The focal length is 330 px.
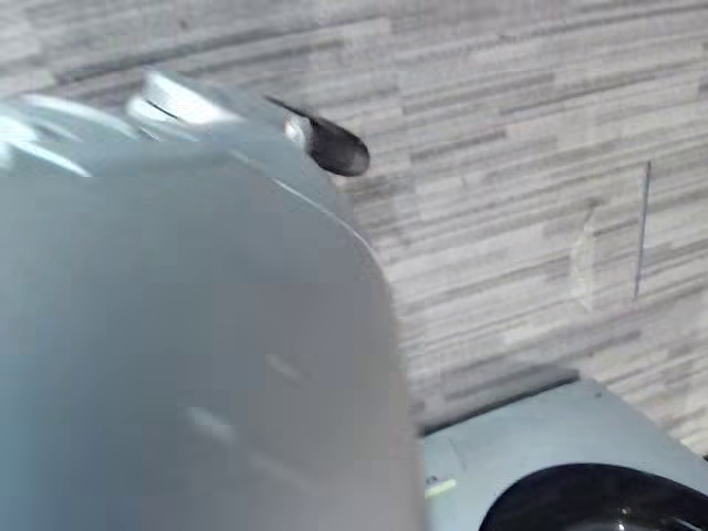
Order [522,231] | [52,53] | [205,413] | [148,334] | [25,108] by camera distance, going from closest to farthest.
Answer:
[148,334] < [205,413] < [25,108] < [52,53] < [522,231]

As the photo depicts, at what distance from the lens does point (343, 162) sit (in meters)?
0.548

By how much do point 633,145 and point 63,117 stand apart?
34.39 inches

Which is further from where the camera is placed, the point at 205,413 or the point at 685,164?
the point at 685,164

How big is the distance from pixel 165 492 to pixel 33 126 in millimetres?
144

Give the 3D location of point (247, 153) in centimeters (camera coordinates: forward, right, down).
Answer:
(15.8, -5.5, -5.7)

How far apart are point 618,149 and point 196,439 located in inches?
33.38

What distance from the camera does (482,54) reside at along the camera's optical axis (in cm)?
55.4

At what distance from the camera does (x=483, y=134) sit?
1.991 ft

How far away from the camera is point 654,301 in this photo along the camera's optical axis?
73.7 centimetres

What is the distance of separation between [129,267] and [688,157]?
1.001 meters

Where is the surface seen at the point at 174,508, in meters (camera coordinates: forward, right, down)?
(0.096, -0.055, 0.068)

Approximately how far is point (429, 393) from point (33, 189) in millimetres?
669

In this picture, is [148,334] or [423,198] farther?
[423,198]

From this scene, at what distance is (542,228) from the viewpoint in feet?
2.147

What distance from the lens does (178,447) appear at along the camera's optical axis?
10.1 centimetres

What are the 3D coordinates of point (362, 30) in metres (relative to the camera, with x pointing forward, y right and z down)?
(0.505, -0.002, -0.365)

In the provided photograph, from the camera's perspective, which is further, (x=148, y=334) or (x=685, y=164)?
(x=685, y=164)

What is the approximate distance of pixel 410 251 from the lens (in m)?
0.602

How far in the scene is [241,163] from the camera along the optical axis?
0.144 metres

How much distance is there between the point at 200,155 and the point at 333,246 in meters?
0.062

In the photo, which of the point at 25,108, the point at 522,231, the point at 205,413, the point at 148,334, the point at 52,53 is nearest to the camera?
the point at 148,334

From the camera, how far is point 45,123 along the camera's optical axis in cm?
13.5
